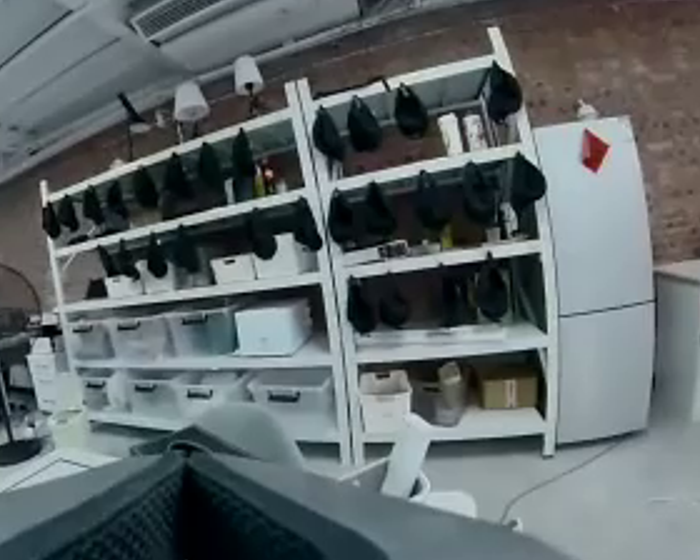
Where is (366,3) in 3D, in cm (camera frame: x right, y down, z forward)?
(25.1, -186.6, 238.2)

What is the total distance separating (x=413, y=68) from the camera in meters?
2.546

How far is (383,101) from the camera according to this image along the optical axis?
2037 mm

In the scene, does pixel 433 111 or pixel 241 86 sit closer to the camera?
pixel 241 86

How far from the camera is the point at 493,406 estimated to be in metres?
2.229

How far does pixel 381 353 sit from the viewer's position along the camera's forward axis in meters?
2.082

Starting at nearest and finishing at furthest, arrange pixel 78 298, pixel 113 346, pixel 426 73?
pixel 426 73
pixel 113 346
pixel 78 298

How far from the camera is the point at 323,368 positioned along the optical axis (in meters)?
2.252

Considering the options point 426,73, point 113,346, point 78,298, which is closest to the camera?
point 426,73

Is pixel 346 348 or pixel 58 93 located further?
pixel 58 93

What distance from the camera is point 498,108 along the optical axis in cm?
179.2

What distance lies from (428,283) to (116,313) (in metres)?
2.320

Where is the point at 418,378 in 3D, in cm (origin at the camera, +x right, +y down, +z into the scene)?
(43.4, 59.3, 241.4)

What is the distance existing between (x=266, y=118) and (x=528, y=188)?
1.369 m

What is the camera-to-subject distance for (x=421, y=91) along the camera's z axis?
2062 millimetres

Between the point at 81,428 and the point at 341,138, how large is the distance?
7.695 feet

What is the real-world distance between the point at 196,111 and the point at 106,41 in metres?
1.142

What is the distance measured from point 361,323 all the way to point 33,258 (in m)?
3.845

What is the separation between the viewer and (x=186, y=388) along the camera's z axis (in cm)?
221.8

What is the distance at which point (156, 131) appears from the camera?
2771 mm

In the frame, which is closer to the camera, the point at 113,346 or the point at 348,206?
the point at 348,206

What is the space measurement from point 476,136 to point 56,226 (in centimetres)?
293.1

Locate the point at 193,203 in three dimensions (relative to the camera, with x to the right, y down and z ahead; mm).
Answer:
(-995, -516, 2311)
